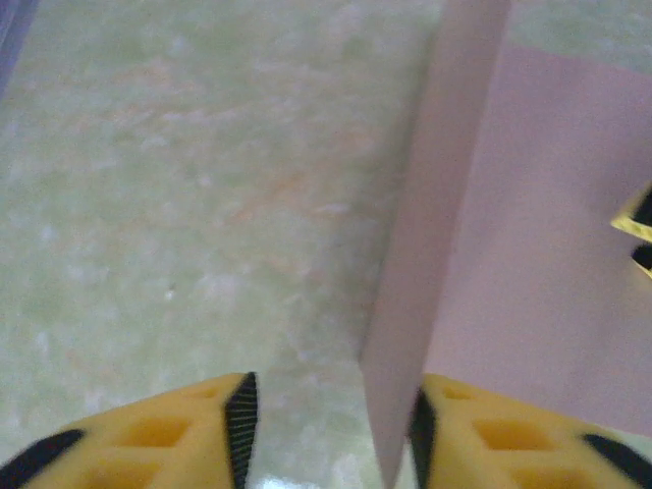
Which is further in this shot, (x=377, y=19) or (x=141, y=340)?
(x=377, y=19)

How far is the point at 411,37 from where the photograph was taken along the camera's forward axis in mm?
362

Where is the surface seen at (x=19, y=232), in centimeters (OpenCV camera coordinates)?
(-24.7, -0.9, 32.0)

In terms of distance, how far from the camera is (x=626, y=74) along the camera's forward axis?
35.8 cm

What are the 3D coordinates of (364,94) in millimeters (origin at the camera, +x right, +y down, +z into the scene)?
(34, -131, 350)

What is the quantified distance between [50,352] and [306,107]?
0.283 m

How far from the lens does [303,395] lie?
0.996 feet

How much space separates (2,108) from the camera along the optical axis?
1.110 ft

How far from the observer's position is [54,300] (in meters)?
0.311

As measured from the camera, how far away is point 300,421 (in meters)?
0.300

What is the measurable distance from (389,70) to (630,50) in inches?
8.90

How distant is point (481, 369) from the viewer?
1.017 feet

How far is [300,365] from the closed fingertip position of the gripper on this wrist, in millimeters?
223

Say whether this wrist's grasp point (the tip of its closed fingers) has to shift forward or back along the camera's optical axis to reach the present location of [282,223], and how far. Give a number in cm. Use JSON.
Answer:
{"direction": "forward", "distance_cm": 23.2}

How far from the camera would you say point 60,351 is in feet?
0.998

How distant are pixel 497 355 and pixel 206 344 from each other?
0.746 ft

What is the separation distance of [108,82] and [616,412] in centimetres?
49.7

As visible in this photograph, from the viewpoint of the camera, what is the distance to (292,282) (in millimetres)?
319

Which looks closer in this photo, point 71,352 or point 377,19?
point 71,352

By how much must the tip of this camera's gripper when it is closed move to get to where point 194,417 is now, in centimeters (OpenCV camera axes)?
(-2.4, 0.0, -2.6)

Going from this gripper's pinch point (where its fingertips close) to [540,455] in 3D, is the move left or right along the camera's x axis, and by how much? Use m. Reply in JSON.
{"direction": "right", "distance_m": 0.031}

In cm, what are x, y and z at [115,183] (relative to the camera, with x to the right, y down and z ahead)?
(-17.4, -5.0, 32.9)

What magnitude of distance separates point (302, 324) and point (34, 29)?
35.2 centimetres

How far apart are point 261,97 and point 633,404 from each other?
39.0 centimetres
